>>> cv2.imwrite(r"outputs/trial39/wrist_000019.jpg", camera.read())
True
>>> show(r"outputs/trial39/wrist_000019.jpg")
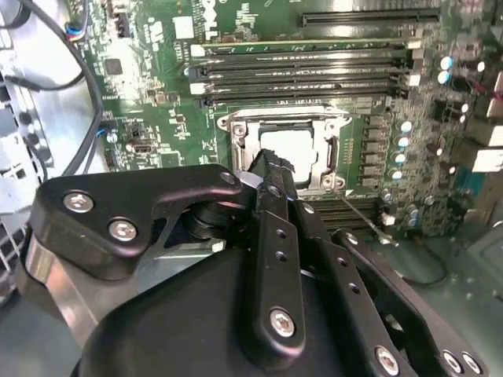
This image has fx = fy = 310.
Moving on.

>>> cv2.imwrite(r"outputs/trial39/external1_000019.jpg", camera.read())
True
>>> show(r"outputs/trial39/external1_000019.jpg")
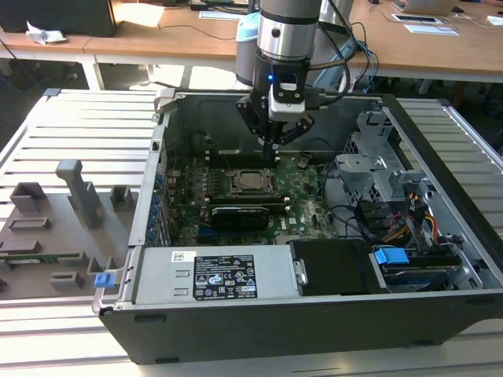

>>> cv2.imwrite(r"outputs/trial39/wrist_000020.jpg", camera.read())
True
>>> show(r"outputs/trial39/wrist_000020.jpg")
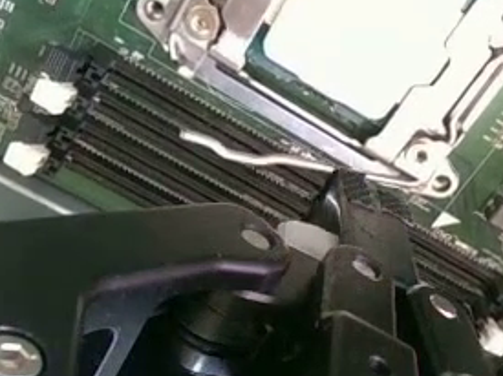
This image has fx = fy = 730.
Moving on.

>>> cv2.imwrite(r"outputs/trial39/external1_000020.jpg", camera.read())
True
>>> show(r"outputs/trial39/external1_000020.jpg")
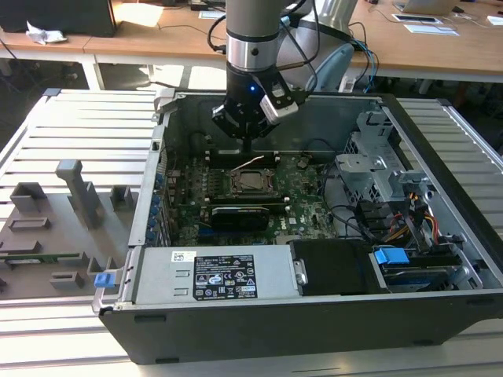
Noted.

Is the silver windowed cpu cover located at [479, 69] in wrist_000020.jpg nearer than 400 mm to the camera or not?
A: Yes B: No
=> A: Yes
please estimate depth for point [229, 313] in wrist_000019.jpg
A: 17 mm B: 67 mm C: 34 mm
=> B: 67 mm
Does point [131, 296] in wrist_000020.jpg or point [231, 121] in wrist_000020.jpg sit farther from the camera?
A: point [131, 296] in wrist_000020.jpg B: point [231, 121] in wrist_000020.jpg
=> B: point [231, 121] in wrist_000020.jpg
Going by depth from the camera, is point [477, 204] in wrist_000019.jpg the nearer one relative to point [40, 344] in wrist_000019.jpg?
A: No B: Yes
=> A: No
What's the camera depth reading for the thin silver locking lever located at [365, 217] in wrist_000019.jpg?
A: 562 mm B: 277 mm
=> B: 277 mm
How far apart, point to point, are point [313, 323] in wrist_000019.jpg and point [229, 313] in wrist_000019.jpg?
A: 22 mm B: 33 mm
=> A: 22 mm
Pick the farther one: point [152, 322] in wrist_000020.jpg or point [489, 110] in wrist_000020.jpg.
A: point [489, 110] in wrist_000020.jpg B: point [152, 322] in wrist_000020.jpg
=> A: point [489, 110] in wrist_000020.jpg
